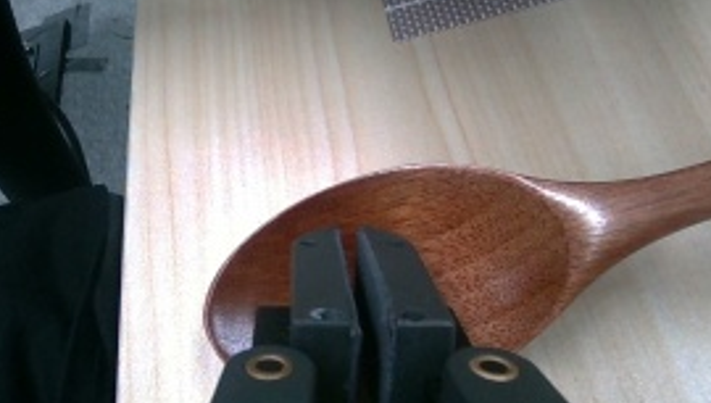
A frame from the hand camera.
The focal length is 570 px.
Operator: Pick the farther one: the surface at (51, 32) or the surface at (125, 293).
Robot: surface at (51, 32)
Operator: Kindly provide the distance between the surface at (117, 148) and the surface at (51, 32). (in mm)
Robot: 407
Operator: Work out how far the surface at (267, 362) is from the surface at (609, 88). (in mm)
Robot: 106
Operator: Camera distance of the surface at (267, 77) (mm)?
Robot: 157
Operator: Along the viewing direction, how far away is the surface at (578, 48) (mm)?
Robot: 144
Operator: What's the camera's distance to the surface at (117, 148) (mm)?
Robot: 1043
